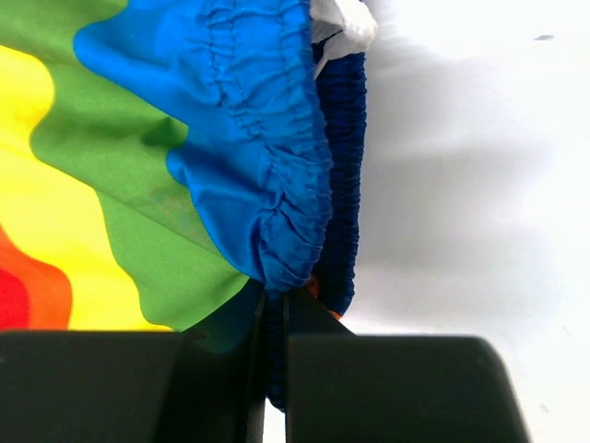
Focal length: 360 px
the gathered blue elastic waistband at pixel 291,198 range from camera	119 millimetres
measured distance the gathered blue elastic waistband at pixel 291,198 to the cloth at pixel 112,175	97 millimetres
further back: the cloth at pixel 112,175 or the surface at 42,302	The surface at 42,302
the surface at 245,287 distance to camera	113 millimetres
depth reading for the surface at 551,362	205 millimetres
